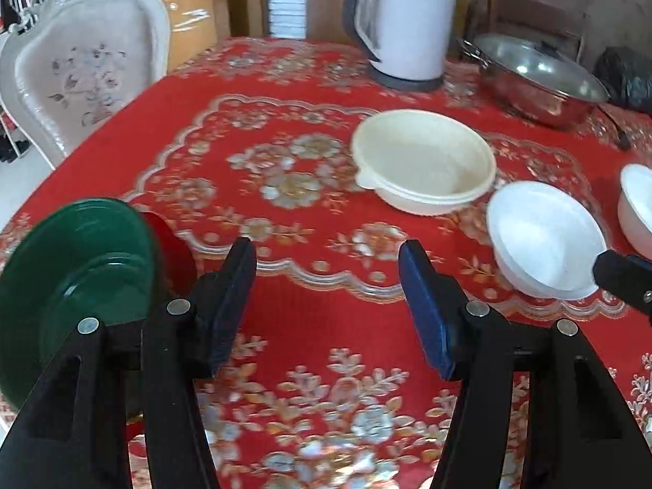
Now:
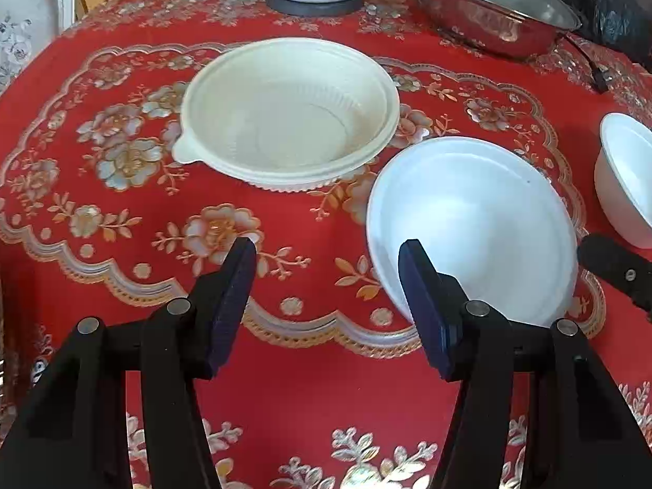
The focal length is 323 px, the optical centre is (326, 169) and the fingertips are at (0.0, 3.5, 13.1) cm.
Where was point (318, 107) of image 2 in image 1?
[434, 159]
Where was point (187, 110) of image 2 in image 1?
[361, 155]
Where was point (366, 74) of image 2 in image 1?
[468, 140]
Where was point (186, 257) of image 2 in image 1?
[357, 256]
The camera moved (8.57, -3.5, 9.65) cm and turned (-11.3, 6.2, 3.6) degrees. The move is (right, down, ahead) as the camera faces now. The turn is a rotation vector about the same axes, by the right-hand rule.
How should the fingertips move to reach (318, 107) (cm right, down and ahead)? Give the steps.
Match in image 1: (434, 159)
Lens distortion: small
With the camera's turn undone = (434, 159) rotated by (11.3, -6.2, -3.6) degrees = (396, 90)
Shift in x = 396 - 318 = 78 px
Pixels from centre = 396 - 326 = 70 px
Depth = (focal length * move right - pixels from centre * move ahead) / shift = (323 * 8.57 - 70 * 9.65) / 78 = (2768.11 - 675.5) / 78 = 2092.61 / 78 = 26.8 cm
Right of the camera = (x - centre x) * depth / focal length = (318 - 326) * 26.8 / 323 = -0.7 cm
Down from the camera = (y - centre y) * depth / focal length = (107 - 169) * 26.8 / 323 = -5.1 cm
From the fingertips = (right, down, depth) - fingertips = (-0.7, -5.1, 26.8) - (0.0, 3.5, 13.1) = (-0.7, -8.6, 13.7) cm
Is that point where the fingertips would close? no
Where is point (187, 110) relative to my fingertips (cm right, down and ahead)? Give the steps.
Match in image 1: (361, 155)
Lens distortion: too large to triangulate
Depth by eye ~ 19.0 cm
Right of the camera ~ -8.8 cm
Down from the camera ~ -3.8 cm
From the fingertips = (right, down, depth) - fingertips = (-8.8, -3.8, 19.0) - (0.0, 3.5, 13.1) = (-8.8, -7.3, 5.9) cm
Is that point where the fingertips would close? no
